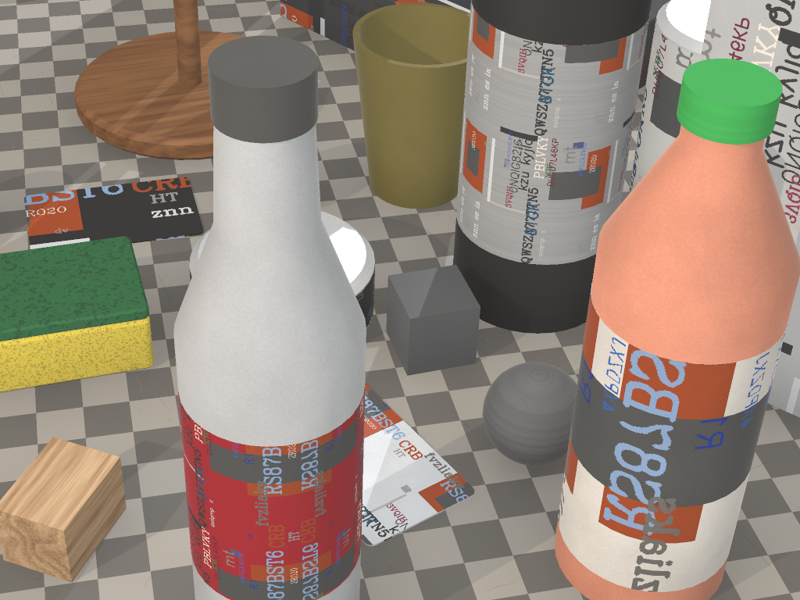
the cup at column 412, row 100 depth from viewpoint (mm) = 699
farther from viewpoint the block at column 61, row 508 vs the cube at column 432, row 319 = cube
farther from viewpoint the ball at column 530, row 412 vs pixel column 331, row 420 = ball at column 530, row 412
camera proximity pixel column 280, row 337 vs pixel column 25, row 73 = pixel column 280, row 337
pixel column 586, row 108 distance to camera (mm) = 597
